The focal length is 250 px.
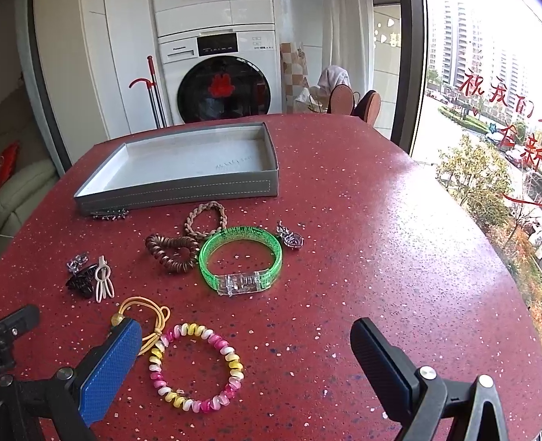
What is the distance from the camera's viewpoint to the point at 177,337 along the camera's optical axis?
0.527ft

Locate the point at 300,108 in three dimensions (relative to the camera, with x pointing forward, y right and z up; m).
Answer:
(1.090, 0.149, 0.533)

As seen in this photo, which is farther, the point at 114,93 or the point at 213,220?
the point at 114,93

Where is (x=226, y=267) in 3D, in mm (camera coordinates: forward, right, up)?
(221, -40, -43)

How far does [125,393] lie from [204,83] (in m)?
1.32

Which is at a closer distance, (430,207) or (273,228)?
(273,228)

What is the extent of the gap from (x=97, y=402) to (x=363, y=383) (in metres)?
0.16

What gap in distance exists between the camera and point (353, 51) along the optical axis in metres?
0.94

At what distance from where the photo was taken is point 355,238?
9.89 inches

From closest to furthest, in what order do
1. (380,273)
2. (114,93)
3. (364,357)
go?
1. (364,357)
2. (380,273)
3. (114,93)

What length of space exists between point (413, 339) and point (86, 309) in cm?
29.5

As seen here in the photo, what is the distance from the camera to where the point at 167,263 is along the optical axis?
0.686 ft

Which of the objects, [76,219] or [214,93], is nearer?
[76,219]

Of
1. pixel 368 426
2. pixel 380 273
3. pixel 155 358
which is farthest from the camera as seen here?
pixel 380 273

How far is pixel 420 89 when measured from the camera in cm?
82.5

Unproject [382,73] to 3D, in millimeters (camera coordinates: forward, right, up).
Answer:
(1260, 728, 949)

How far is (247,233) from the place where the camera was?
24.6cm

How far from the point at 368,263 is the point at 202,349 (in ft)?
0.55

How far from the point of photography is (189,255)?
21.8 cm

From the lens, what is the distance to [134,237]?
25.4 centimetres

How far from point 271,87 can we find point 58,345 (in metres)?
1.36

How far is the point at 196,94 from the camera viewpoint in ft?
3.75

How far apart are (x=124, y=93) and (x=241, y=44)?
26.41 inches
